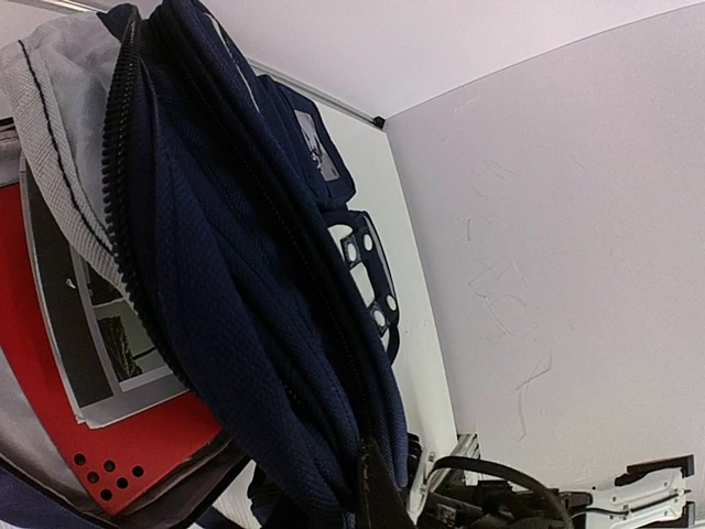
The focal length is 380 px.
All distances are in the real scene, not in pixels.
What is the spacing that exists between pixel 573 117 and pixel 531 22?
0.670 ft

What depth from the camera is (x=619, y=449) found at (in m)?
0.550

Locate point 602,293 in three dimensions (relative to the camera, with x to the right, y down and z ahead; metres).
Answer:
(0.491, 0.068, 0.593)

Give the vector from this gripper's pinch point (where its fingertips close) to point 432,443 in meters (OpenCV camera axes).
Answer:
(0.168, 0.298, 0.541)

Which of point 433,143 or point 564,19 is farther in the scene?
point 433,143

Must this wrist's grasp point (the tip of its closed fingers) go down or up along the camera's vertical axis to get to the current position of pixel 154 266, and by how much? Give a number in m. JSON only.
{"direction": "up", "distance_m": 0.050}

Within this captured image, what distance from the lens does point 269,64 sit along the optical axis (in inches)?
21.65

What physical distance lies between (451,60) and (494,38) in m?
0.097

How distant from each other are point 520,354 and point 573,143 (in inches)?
17.09

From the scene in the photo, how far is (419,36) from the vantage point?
1.813ft

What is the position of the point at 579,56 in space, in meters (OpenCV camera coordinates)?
(0.484, -0.410, 0.585)

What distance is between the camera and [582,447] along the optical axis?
0.599 metres

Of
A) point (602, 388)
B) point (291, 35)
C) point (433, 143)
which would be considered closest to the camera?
point (291, 35)

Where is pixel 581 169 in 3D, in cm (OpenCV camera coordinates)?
(45.9, -17.0, 61.1)

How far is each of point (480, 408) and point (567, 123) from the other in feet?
2.036

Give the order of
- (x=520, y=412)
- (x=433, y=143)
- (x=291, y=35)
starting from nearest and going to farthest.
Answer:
1. (x=291, y=35)
2. (x=520, y=412)
3. (x=433, y=143)

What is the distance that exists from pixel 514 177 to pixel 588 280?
25.1cm

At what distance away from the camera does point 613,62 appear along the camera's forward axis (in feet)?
1.791

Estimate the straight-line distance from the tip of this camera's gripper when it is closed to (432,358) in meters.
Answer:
0.664

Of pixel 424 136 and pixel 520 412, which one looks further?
pixel 424 136

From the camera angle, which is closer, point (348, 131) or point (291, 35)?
point (291, 35)

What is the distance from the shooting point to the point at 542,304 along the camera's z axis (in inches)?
26.18

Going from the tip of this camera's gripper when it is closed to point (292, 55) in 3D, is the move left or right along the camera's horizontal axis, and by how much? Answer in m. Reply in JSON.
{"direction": "left", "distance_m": 0.082}

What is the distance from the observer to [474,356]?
0.747m

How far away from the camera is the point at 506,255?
0.709 metres

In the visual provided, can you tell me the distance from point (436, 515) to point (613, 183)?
2.133 feet

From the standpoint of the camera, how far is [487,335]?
0.731 meters
